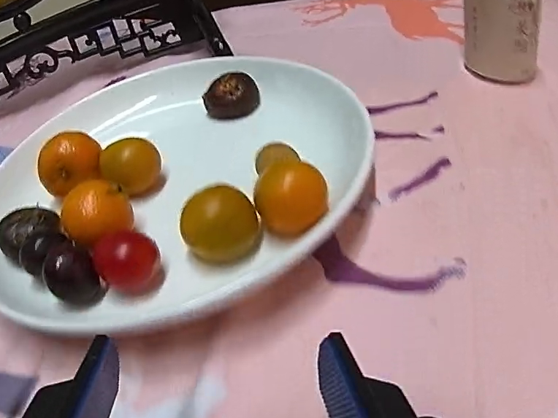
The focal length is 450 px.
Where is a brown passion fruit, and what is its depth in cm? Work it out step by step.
Position in the image: (230, 95)
Edges: (204, 103), (258, 89)
Span in pixels = √((258 - 204)² + (103 - 89)²) = 56 px
True span ≈ 4.1 cm
Depth = focal length × true span / span in pixels = 450 × 4.1 / 56 = 32.9 cm
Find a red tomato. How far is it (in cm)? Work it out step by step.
Position in the image: (126, 258)
Edges: (118, 232), (138, 296)
Span in pixels = √((138 - 118)² + (296 - 232)²) = 67 px
True span ≈ 3.2 cm
Depth = focal length × true span / span in pixels = 450 × 3.2 / 67 = 21.5 cm
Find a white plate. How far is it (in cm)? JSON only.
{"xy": [170, 120], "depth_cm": 34.2}
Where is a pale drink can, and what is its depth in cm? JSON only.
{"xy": [502, 21], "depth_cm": 25.5}
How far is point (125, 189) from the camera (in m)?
0.269
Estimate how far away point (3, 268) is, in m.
0.245
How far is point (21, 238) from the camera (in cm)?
24.1
